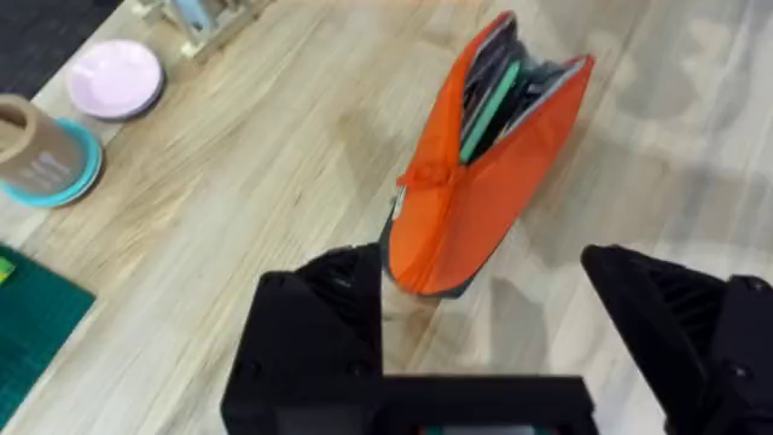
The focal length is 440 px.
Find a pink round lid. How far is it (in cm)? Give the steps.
Position in the image: (116, 73)
Opposite edges: (67, 79), (162, 79)
Span in pixels = 162 - 67 = 95 px
True span ~ 8.3 cm
Depth = focal length * true span / span in pixels = 440 * 8.3 / 95 = 38.4 cm
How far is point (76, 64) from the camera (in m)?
0.393
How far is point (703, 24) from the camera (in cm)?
43.9
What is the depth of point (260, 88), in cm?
40.6
